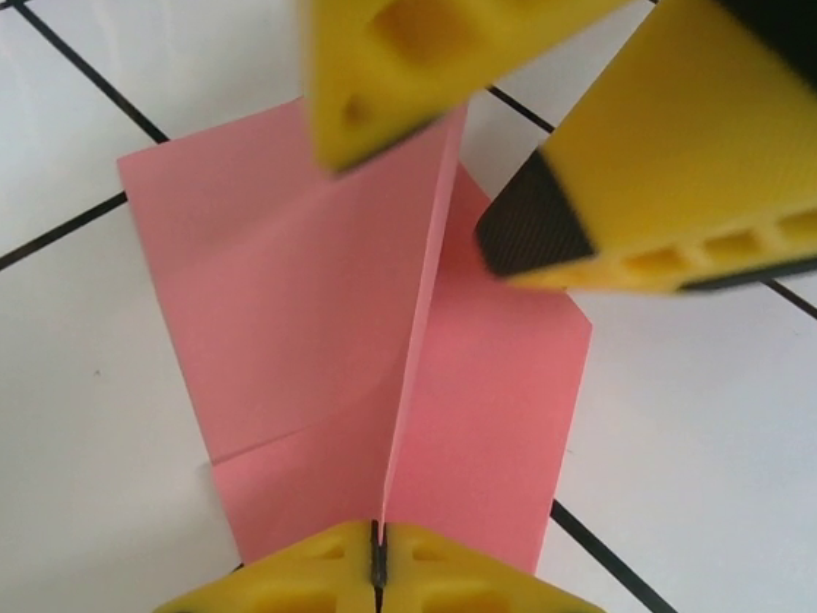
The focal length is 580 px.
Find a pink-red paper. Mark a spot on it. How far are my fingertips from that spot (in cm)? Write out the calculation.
Where the fingertips would meet: pixel (380, 552), depth ≈ 9.4 cm
Pink-red paper: pixel (350, 366), depth ≈ 13.8 cm
Forward = object depth − fingertip depth = 13.8 − 9.4 = 4.4 cm
Right of the fingertips ≈ -0.7 cm
Down from the fingertips ≈ -2.8 cm
Distance = √(forward² + right² + down²) = √(4.4² + (-0.7)² + (-2.8)²) = 5.3 cm
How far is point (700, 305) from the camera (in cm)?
15.9
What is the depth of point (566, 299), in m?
0.154
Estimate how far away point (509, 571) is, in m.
0.074
